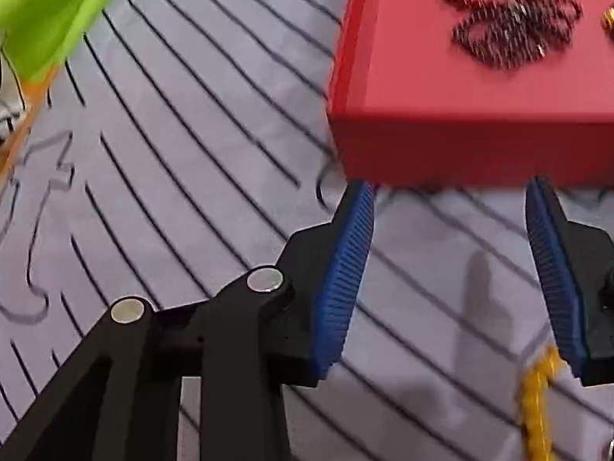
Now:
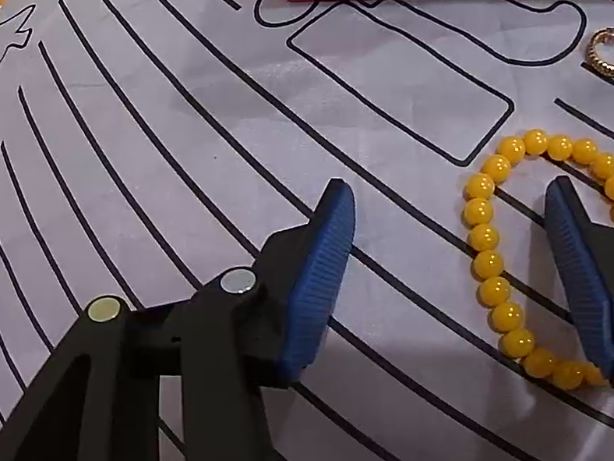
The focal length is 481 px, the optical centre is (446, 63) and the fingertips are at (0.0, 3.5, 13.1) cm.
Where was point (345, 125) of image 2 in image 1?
[402, 310]
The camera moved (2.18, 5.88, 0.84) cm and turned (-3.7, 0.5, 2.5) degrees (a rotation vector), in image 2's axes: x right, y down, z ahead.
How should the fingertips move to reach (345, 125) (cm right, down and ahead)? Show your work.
In image 1: (402, 310)
Lens distortion: too large to triangulate
Depth by eye ≈ 13.9 cm
Right of the camera = (x - centre x) * depth / focal length = (345 - 446) * 13.9 / 481 = -2.9 cm
Down from the camera = (y - centre y) * depth / focal length = (125 - 63) * 13.9 / 481 = 1.8 cm
Offset = (right, down, depth) - fingertips = (-2.9, 1.8, 13.9) - (0.0, 3.5, 13.1) = (-2.9, -1.7, 0.8) cm
Is that point where the fingertips would close? maybe
